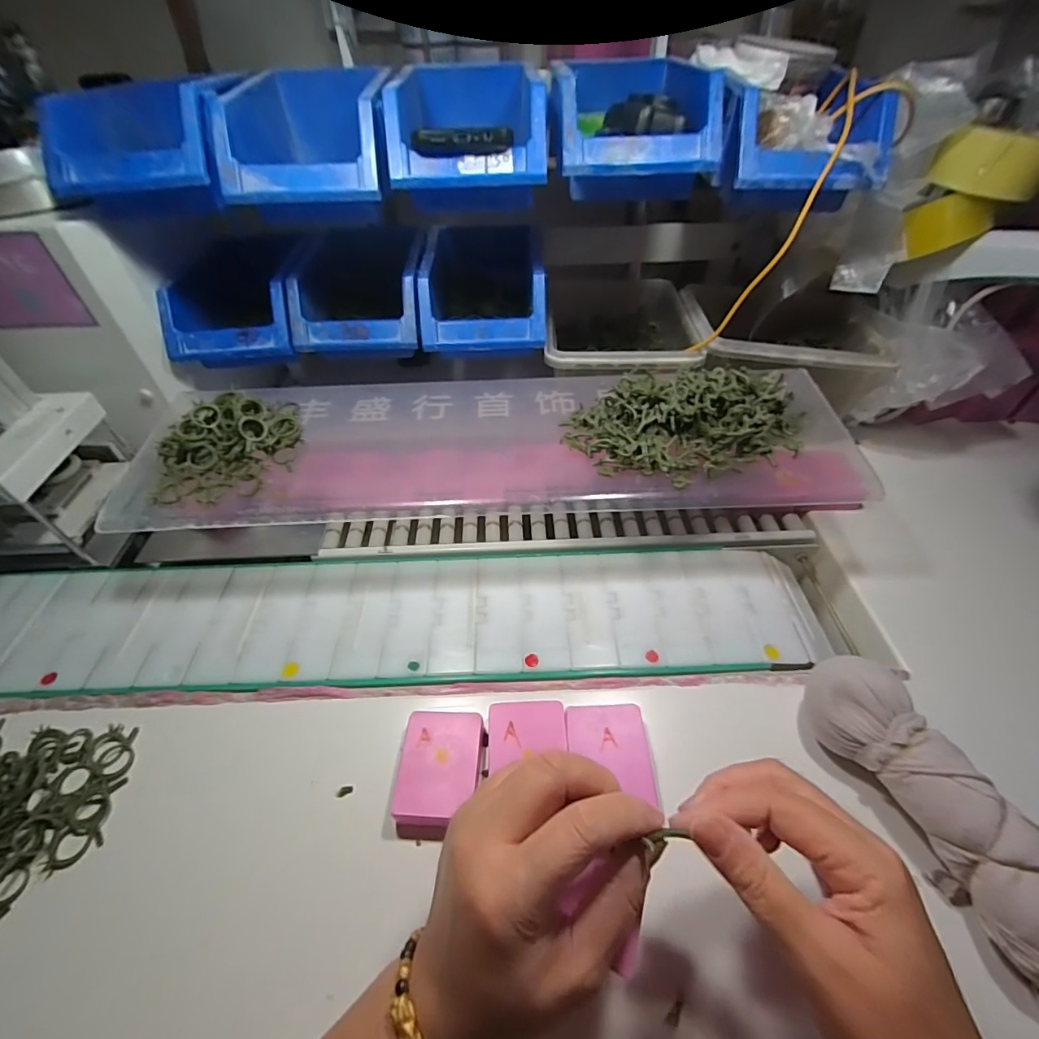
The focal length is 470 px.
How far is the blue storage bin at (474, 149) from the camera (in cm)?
41.3
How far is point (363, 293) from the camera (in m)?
0.471
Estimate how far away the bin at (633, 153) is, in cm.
41.3
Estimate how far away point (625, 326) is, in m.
0.530
